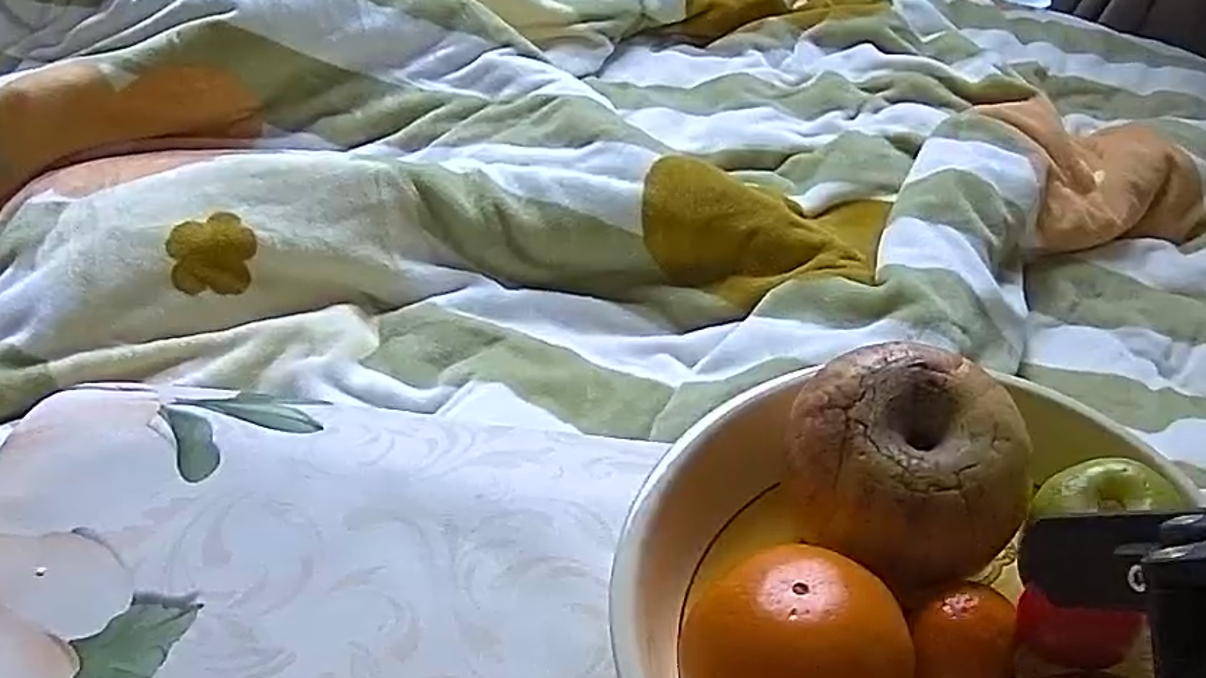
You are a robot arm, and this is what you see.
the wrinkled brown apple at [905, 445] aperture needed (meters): 0.068
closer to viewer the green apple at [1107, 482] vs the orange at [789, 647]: orange
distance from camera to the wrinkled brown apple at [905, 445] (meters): 0.271
